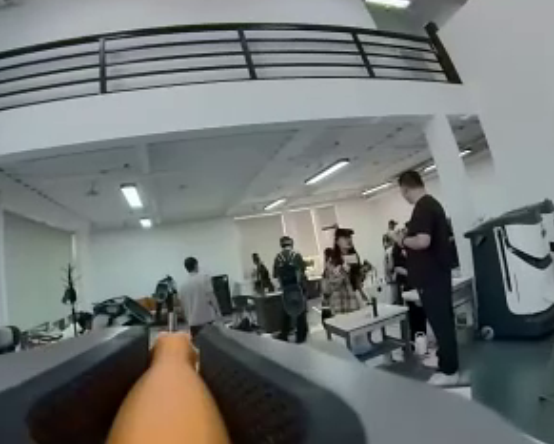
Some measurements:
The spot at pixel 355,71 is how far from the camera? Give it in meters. 3.302 m
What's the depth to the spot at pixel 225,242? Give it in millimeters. 6697 mm
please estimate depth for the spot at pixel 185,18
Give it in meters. 2.712 m
